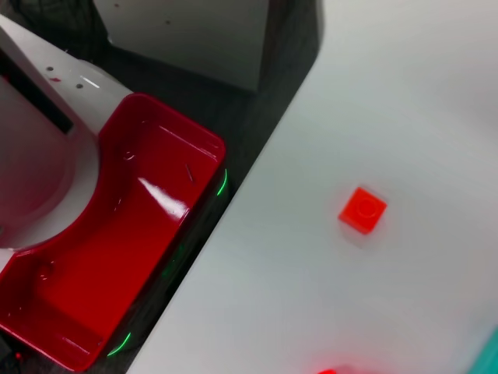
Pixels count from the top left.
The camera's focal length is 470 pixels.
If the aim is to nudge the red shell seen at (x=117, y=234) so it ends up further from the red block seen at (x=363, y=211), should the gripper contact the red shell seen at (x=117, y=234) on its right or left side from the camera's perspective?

Right

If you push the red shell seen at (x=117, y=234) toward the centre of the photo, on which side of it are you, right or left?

Left

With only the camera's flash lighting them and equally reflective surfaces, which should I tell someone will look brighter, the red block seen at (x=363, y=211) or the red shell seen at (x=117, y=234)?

The red block

